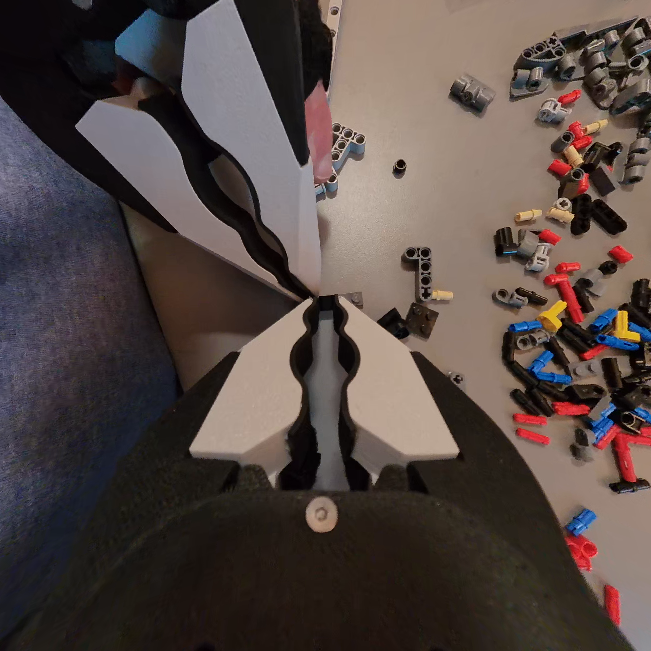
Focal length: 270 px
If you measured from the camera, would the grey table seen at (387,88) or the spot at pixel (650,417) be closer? the spot at pixel (650,417)
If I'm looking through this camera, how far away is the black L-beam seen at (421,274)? roughly 15.5 centimeters
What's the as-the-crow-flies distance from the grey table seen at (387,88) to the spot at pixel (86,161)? roughly 17.3 centimeters
